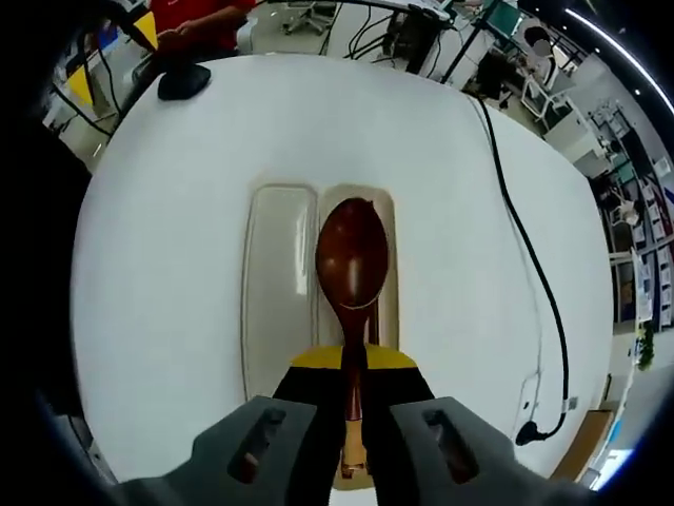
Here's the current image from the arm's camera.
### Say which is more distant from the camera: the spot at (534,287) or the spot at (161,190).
The spot at (534,287).

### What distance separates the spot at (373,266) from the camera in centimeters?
Roughly 12.6 centimetres.

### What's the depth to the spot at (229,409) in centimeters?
Roughly 11.5 centimetres.

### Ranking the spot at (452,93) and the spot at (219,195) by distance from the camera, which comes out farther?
The spot at (452,93).

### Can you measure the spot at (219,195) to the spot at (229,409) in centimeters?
Roughly 17.1 centimetres.

